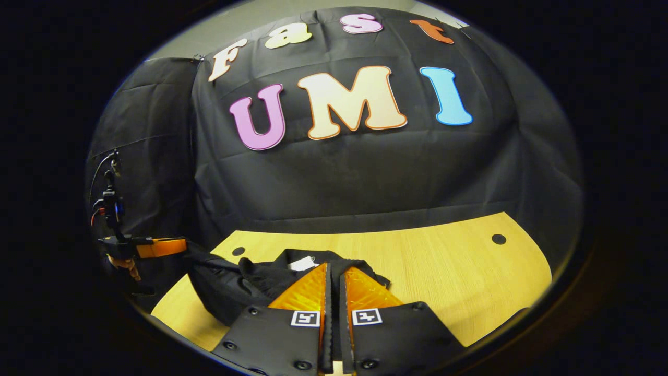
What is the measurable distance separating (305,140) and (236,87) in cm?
50.1

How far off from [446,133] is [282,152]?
0.64 metres

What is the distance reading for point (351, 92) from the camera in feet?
1.59

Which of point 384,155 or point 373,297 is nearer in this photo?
point 373,297

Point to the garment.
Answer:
[229,297]

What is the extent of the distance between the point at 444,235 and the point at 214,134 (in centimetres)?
108.6

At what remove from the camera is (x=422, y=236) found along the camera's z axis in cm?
45.0

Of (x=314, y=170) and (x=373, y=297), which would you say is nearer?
(x=373, y=297)

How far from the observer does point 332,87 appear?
1.602 ft

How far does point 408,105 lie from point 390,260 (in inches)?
22.33

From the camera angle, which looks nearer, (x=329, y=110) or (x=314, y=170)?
(x=329, y=110)

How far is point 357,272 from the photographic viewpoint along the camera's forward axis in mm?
122

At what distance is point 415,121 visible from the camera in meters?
0.48

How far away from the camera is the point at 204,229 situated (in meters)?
0.81

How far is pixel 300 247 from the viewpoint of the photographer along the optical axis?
1.709 feet

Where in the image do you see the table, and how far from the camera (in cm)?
(459, 282), 25.6 cm

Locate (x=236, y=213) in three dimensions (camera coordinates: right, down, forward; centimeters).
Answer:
(-51.5, 5.4, 83.6)

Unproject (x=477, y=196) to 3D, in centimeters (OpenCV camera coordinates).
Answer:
(63.5, -3.9, 54.5)

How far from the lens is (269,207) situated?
0.77 meters
